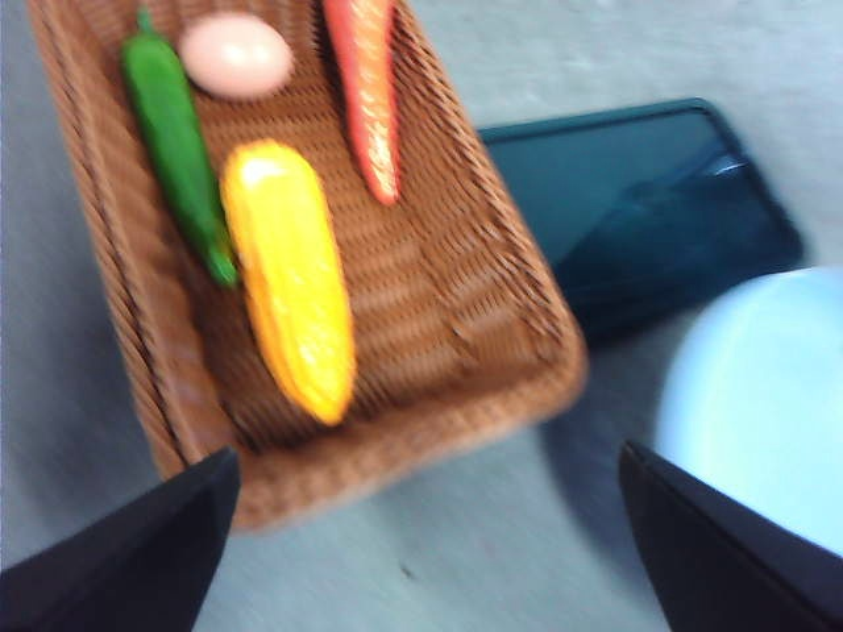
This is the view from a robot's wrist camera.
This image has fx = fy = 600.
In this image, the depth of the carrot is roughly 345mm.
The in-plane displacement between the gripper axis and the green pepper amounts to 129mm to the left and 45mm up.
The gripper's remaining advance to be level with the black tray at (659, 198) is 346mm.
With respect to the gripper tips, the lateral displacement of the wicker basket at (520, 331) is 46mm to the right.
The distance from the fingertips to the corn is 173mm.
The green pepper lies ahead of the gripper tips, along the gripper axis, by 211mm.
The gap from the gripper tips to the pinkish egg is around 297mm.
The planar move that aligns the end effector with the carrot is 36mm to the left and 71mm up.
